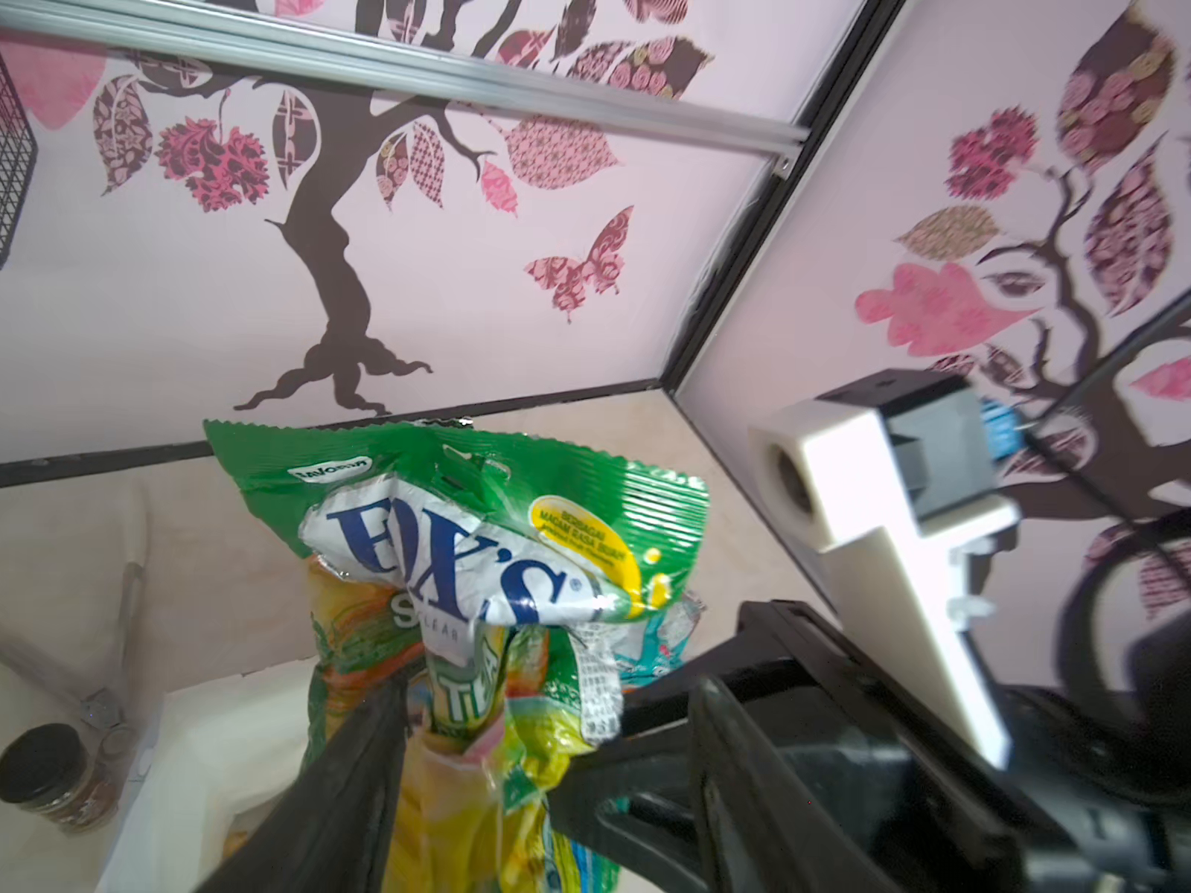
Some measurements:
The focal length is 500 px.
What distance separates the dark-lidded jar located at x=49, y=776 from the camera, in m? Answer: 0.311 metres
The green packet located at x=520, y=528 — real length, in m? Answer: 0.110 metres
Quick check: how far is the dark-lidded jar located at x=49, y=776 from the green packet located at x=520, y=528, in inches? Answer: 16.1 inches
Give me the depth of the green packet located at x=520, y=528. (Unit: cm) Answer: 10.8 centimetres
